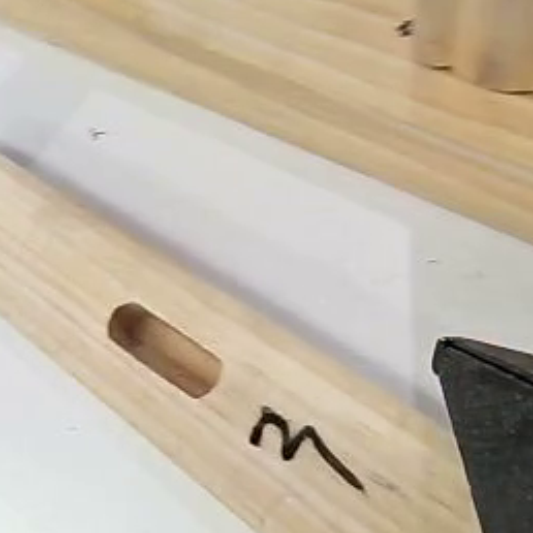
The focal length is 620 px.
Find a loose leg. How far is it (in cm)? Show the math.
Location: (248, 397)
Opposite edges: (207, 488), (324, 352)
Size in pixels = sqrt((324 - 207)**2 + (488 - 352)**2) = 179 px
Real size ~ 3.6 cm
Depth = focal length * real size / size in pixels = 620 * 3.6 / 179 = 12.5 cm
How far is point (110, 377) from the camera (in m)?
0.14
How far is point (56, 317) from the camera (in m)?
0.15
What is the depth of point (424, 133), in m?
0.14
